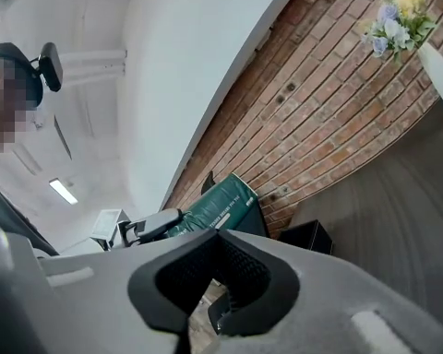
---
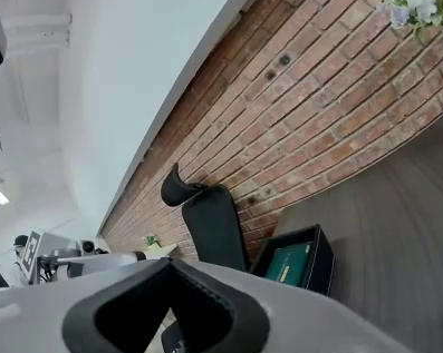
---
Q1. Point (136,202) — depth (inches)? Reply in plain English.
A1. Point (136,202) appears at a camera distance of 53.9 in.

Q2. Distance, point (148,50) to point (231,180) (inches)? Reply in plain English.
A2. Point (148,50) and point (231,180) are 26.6 in apart.

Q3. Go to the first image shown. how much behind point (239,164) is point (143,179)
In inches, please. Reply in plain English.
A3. Point (143,179) sits deeper in the scene than point (239,164), by 38.7 in.

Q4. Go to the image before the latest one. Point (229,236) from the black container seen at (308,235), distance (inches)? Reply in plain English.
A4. The segment joining point (229,236) and the black container seen at (308,235) has a length of 12.8 in.

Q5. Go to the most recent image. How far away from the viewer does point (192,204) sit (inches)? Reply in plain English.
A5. Seen from the camera, point (192,204) lies at a depth of 34.4 in.

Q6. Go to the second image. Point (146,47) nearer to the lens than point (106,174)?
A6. yes

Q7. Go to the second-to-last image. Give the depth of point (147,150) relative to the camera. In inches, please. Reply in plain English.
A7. Point (147,150) sits 51.9 in from the camera.

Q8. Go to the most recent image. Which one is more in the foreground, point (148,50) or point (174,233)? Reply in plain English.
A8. The nearer to the camera, of point (148,50) and point (174,233), is point (148,50).

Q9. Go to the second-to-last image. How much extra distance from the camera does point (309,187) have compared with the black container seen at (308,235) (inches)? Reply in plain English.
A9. The camera's distance to point (309,187) is greater than its distance to the black container seen at (308,235) by 11.2 in.

